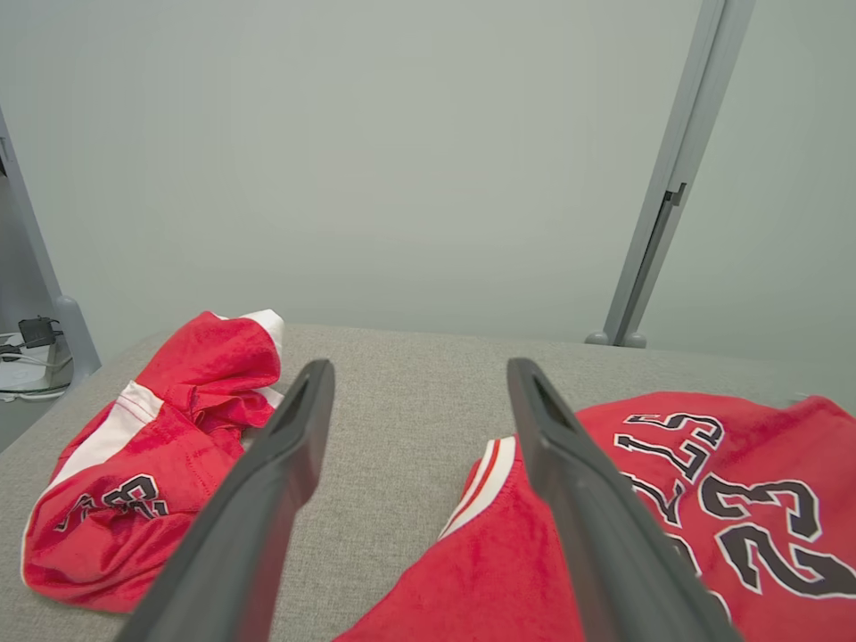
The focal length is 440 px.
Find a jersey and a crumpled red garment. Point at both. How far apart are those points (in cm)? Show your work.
Jersey: pixel (753, 517), depth ~ 25.9 cm
Crumpled red garment: pixel (156, 464), depth ~ 22.9 cm
Offset in the image plane ~ 34.4 cm
Depth offset = 25.9 - 22.9 = 3.0 cm
Straight-line distance = sqrt(offset in the image plane**2 + depth offset**2) = sqrt(34.4**2 + 3.0**2) = 34.5 cm
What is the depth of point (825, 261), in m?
0.70
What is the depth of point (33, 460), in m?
0.30
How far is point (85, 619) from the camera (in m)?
0.21
